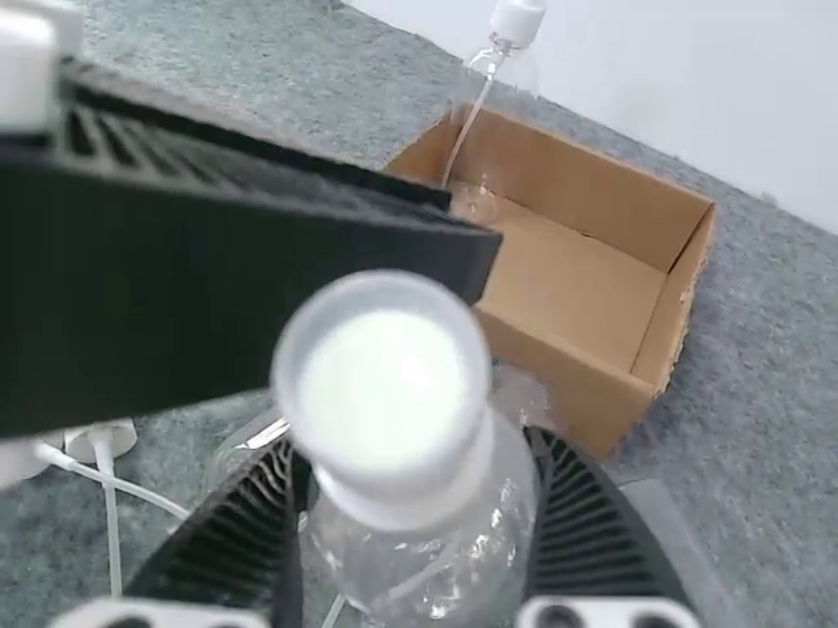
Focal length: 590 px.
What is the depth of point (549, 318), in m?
0.341
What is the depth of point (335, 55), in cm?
49.5
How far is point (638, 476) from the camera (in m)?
0.275
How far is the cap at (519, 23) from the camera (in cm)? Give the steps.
Physical size ≈ 2.5 cm
Opposite edges: (490, 23), (540, 23)
Apparent size = 540 − 490 = 50 px
Depth = focal length × physical size ÷ apparent size = 590 × 2.5 ÷ 50 = 29.5 cm
